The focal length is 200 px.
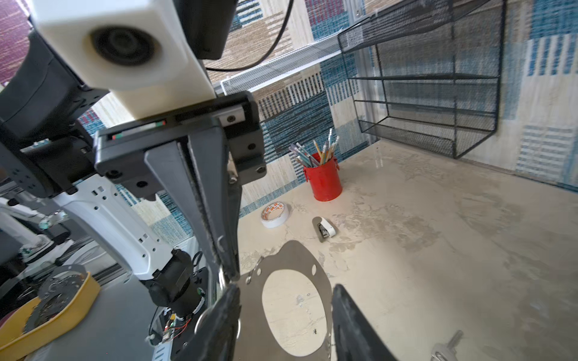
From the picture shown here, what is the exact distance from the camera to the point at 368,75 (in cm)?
71.7

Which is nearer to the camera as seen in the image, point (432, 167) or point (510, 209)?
point (510, 209)

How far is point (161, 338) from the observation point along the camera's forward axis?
44.5 cm

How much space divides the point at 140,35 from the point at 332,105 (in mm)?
755

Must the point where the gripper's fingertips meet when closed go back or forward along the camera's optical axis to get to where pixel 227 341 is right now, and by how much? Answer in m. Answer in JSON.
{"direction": "back", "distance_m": 0.019}

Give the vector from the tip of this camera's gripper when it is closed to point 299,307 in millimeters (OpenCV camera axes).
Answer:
(26, 181, 294)

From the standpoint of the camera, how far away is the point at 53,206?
1.025ft

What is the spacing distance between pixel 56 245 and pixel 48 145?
1.134 metres

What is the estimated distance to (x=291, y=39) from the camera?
0.645 m

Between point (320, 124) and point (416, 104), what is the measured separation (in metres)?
0.310

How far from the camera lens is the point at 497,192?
16.83 inches

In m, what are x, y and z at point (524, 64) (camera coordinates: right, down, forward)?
(0.457, -0.204, 0.387)

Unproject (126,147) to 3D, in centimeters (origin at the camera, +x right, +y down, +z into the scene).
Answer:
(-9.6, -1.8, 12.3)

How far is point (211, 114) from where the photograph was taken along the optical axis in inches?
5.73

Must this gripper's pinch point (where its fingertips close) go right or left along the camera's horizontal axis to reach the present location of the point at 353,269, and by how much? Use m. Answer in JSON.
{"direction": "right", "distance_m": 0.138}

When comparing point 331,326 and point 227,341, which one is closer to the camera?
point 227,341

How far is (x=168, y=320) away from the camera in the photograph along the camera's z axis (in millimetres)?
467

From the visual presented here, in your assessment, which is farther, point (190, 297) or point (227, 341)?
point (190, 297)

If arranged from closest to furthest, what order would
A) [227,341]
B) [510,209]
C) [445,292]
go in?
[227,341]
[445,292]
[510,209]

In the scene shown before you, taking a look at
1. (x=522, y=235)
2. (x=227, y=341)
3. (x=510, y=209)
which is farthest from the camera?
(x=510, y=209)

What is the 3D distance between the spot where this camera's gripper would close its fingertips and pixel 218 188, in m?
0.066

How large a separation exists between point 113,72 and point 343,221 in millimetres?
514

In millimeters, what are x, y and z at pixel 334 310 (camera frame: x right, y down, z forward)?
(22, 54, 89)

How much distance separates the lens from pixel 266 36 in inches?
24.47

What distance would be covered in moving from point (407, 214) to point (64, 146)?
2.121 ft

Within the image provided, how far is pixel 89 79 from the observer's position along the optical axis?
0.080 meters
